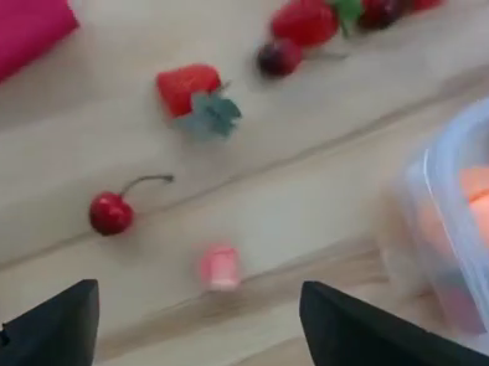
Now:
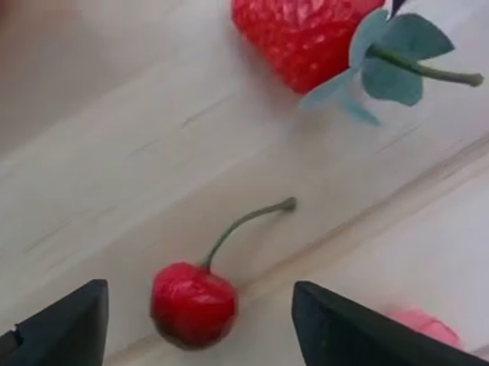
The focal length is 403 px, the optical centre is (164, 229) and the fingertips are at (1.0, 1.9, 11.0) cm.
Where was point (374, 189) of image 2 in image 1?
[212, 180]
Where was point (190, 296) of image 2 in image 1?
[109, 208]
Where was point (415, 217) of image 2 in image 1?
[230, 198]
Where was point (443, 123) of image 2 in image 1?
[246, 154]
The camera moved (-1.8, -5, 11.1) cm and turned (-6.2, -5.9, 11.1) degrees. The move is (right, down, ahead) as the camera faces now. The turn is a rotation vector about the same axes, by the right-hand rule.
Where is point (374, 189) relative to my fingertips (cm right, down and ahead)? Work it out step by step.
In image 1: (212, 180)
Lens distortion: small
With the camera's turn undone = (212, 180) rotated by (6.2, 5.9, -11.1) degrees = (241, 121)
Shift in x = 241 − 374 = -133 px
Pixels from centre = 241 − 164 = 77 px
Depth = (focal length × move right − pixels from centre × move ahead) ÷ shift = (403 × (-1.8) − 77 × 11.1) ÷ (-133) = (-725.4 − 854.7) ÷ (-133) = -1580.1 ÷ (-133) = 11.9 cm
Right of the camera = (x − centre x) × depth ÷ focal length = (374 − 164) × 11.9 ÷ 403 = 6.2 cm
Down from the camera = (y − centre y) × depth ÷ focal length = (189 − 229) × 11.9 ÷ 403 = -1.2 cm
Offset = (right, down, depth) − fingertips = (6.2, -1.2, 11.9) − (1.0, 1.9, 11.0) = (5.2, -3.1, 0.9) cm
Between the fingers? no
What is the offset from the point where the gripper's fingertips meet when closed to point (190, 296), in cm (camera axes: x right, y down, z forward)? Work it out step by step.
In image 1: (109, 208)
Lens distortion: small
With the camera's turn undone = (109, 208) rotated by (6.2, 5.9, -11.1) degrees = (143, 172)
Shift in y = 172 − 296 = -124 px
Pixels from centre = 172 − 229 = -57 px
Depth = (focal length × move down − pixels from centre × move ahead) ÷ shift = (403 × (-5) − (-57) × 11.1) ÷ (-124) = (-2015 − (-632.7)) ÷ (-124) = -1382.3 ÷ (-124) = 11.1 cm
Right of the camera = (x − centre x) × depth ÷ focal length = (190 − 164) × 11.1 ÷ 403 = 0.7 cm
Down from the camera = (y − centre y) × depth ÷ focal length = (296 − 229) × 11.1 ÷ 403 = 1.8 cm
Offset = (right, down, depth) − fingertips = (0.7, 1.8, 11.1) − (1.0, 1.9, 11.0) = (-0.3, -0.1, 0.1) cm
Between the fingers? yes
